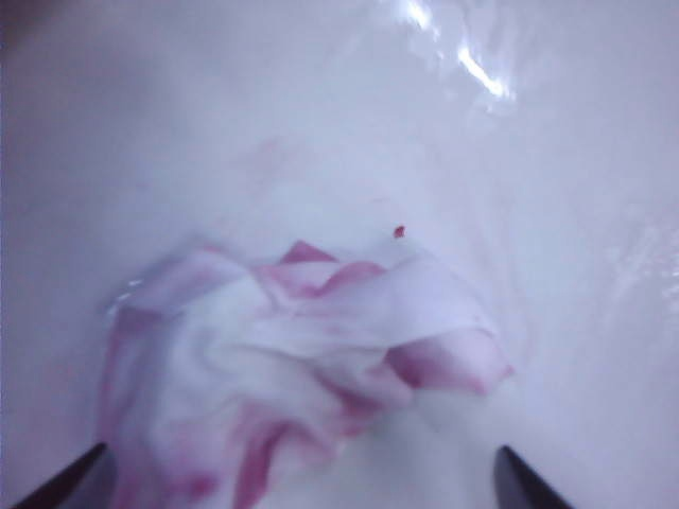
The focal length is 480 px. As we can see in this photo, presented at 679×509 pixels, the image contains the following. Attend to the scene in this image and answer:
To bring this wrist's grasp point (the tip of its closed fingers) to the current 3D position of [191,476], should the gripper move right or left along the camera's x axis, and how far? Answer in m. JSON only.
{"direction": "left", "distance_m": 0.029}

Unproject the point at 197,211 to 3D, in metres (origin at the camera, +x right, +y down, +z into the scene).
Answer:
(-0.045, -0.013, 0.144)

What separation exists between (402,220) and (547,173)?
0.054 meters

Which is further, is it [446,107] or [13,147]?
[446,107]

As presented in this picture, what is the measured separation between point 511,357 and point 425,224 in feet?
0.161

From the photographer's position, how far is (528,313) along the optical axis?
15.3 cm

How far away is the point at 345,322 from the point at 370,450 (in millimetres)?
36

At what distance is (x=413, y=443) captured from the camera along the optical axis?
0.139 metres

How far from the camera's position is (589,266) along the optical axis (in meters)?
0.159

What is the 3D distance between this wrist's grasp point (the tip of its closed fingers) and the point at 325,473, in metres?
0.045

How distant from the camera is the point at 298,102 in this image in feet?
0.513

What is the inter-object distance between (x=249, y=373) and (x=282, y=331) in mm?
15

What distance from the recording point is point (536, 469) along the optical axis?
14.3 cm

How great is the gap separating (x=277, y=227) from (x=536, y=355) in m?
0.089

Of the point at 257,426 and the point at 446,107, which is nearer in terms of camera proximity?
the point at 257,426

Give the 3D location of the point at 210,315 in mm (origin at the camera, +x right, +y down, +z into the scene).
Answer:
(-38, 17, 134)

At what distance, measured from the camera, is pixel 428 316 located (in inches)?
5.81

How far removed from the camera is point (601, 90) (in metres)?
0.175

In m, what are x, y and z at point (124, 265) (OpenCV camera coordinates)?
(-0.064, 0.003, 0.138)

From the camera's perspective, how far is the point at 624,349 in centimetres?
15.5

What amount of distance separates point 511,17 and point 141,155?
0.451 ft

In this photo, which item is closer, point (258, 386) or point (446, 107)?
point (258, 386)

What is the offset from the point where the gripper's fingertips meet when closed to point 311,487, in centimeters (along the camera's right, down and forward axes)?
(-0.1, 2.6, 3.8)

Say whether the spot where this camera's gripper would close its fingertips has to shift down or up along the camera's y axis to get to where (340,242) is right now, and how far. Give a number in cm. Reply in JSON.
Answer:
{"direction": "up", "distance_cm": 4.2}

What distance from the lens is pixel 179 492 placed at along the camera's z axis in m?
0.115
